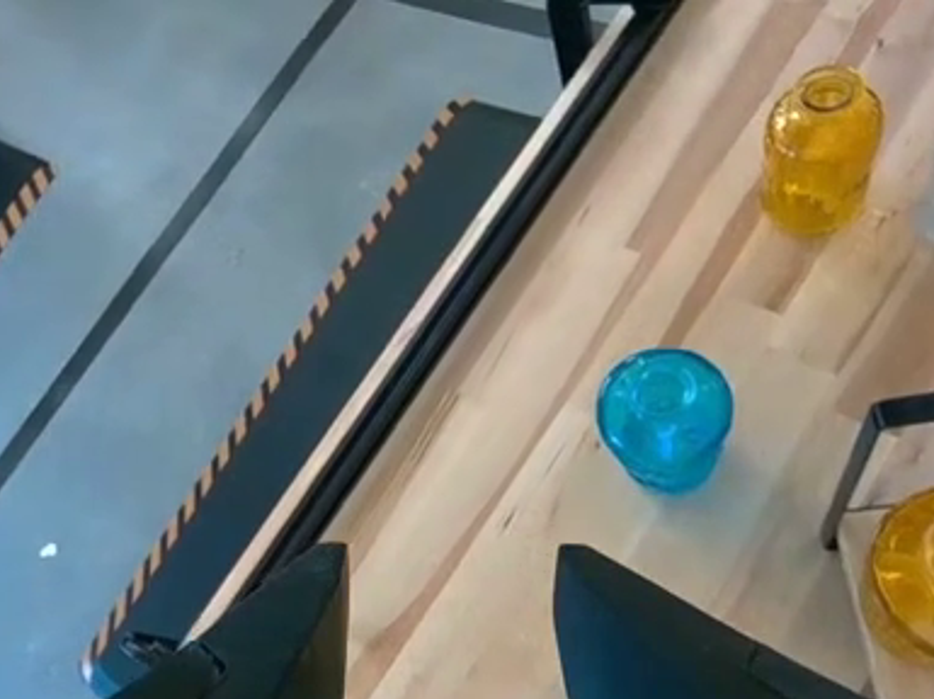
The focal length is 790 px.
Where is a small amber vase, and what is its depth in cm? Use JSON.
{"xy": [826, 120], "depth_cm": 43.0}
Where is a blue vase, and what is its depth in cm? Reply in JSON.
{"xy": [663, 401], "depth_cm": 40.5}
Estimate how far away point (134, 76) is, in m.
2.292
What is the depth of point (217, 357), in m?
1.799
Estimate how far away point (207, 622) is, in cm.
55.6
